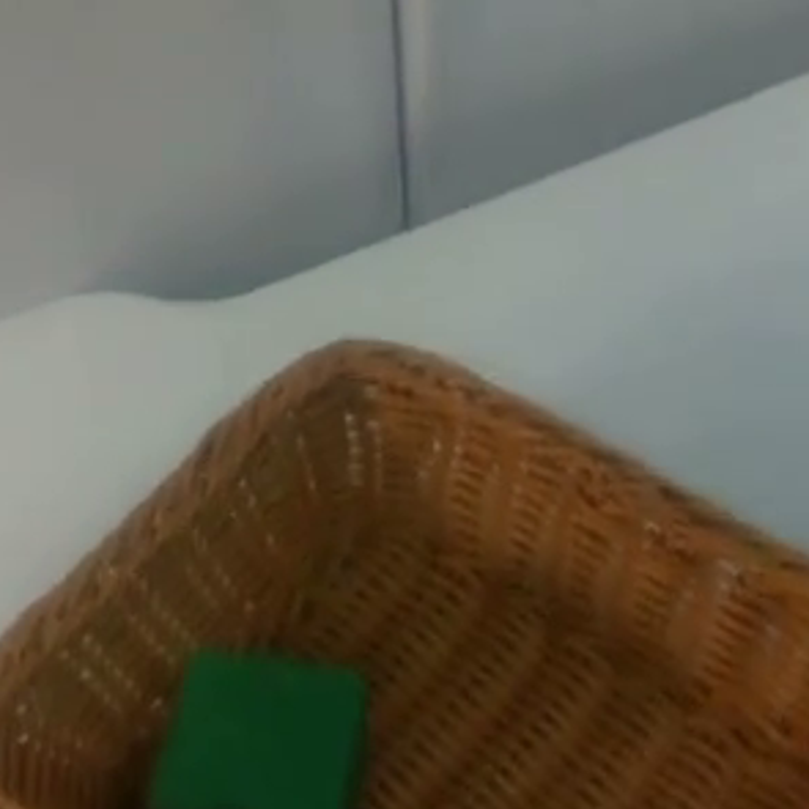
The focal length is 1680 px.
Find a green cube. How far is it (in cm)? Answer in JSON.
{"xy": [250, 799], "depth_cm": 42.4}
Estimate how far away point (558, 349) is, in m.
0.587
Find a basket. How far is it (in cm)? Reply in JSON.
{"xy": [640, 708], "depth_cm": 49.6}
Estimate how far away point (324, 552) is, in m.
0.520
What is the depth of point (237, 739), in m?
0.433
